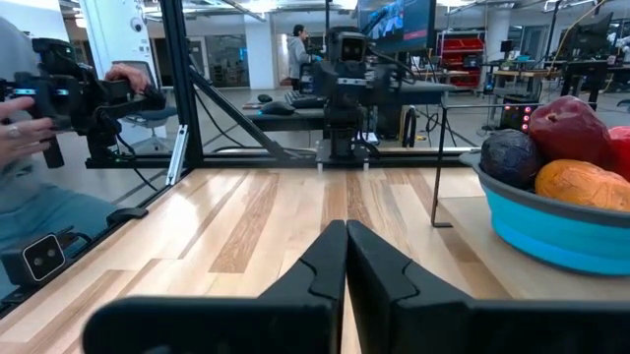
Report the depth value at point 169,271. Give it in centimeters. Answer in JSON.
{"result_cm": 39.5}
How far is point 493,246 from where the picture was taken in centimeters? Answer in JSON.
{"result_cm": 35.1}
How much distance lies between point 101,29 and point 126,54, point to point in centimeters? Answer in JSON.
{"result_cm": 31.7}
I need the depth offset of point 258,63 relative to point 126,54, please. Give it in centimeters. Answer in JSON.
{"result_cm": 72.7}
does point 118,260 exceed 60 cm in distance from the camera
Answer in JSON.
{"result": false}
